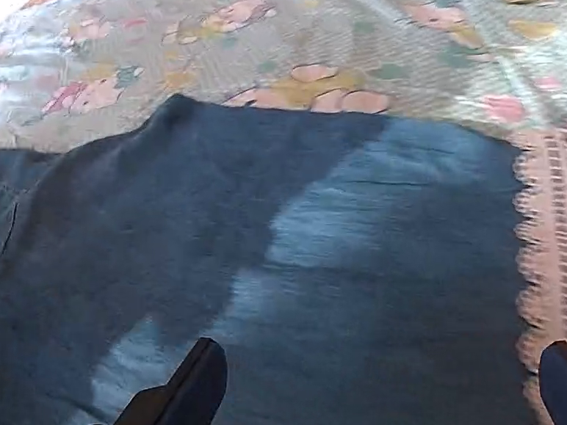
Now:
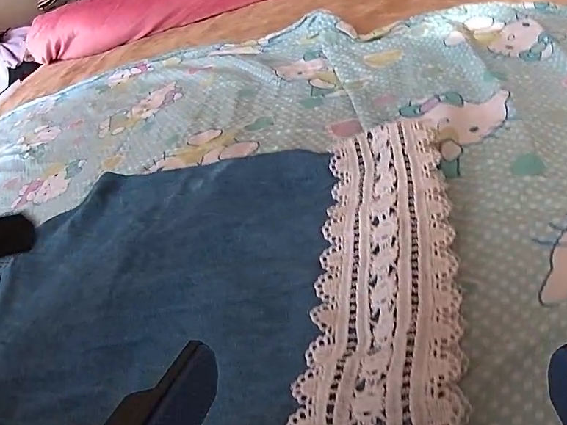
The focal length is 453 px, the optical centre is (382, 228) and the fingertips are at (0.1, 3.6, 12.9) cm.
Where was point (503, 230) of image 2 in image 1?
out of view
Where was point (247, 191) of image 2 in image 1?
[391, 170]
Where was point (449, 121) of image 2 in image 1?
out of view
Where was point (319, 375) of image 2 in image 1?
out of view
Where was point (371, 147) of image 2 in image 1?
out of view
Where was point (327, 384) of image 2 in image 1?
out of view
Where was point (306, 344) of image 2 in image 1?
out of view
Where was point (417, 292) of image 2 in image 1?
out of view
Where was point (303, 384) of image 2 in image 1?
out of view
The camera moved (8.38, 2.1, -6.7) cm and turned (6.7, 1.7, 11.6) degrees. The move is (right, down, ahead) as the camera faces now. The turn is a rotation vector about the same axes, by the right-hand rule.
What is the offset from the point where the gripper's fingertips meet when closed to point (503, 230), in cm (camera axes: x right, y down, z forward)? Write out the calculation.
Same point in image 1: out of view, so can't triangulate
Estimated depth: about 22.6 cm
Right of the camera: about 6.2 cm
Down from the camera: about 0.1 cm
From the fingertips = (right, down, depth) - fingertips = (6.2, 0.1, 22.6) - (0.1, 3.6, 12.9) = (6.1, -3.5, 9.7) cm
Between the fingers? no
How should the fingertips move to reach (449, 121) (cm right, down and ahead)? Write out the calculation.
Same point in image 1: out of view, so can't triangulate
Estimated depth: about 31.1 cm
Right of the camera: about 4.7 cm
Down from the camera: about -7.6 cm
From the fingertips = (right, down, depth) - fingertips = (4.7, -7.6, 31.1) - (0.1, 3.6, 12.9) = (4.6, -11.2, 18.2) cm
Between the fingers? no
